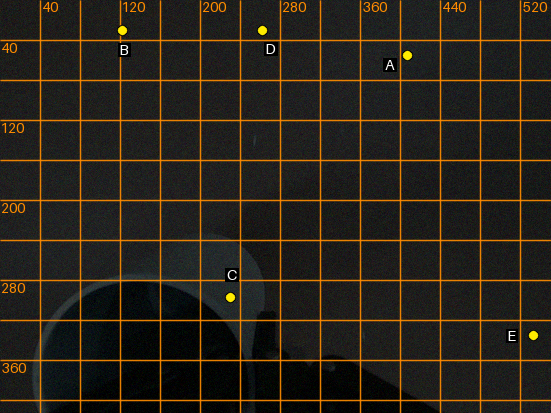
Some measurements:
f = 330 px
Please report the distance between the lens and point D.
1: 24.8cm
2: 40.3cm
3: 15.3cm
1: 24.8cm
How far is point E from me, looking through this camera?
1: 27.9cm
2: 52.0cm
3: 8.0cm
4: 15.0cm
1: 27.9cm
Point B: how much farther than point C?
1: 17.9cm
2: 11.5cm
2: 11.5cm
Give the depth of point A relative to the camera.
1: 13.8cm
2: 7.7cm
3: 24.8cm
3: 24.8cm
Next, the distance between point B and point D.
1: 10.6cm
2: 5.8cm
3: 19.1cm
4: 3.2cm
1: 10.6cm
